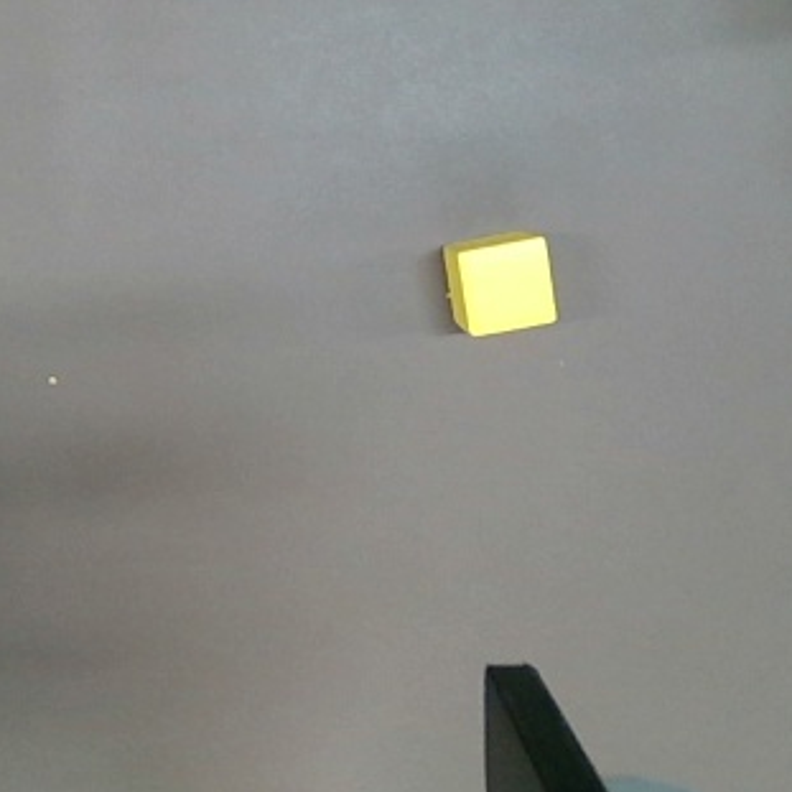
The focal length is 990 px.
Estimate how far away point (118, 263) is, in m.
0.60
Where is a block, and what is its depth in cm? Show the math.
Pixel: (500, 281)
Opposite edges: (492, 235), (508, 331)
Size in pixels = √((508 - 492)² + (331 - 235)²) = 97 px
Actual size ≈ 5.4 cm
Depth = focal length · actual size / size in pixels = 990 · 5.4 / 97 = 55.1 cm
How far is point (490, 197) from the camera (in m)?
0.59
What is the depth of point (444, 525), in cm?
62.3
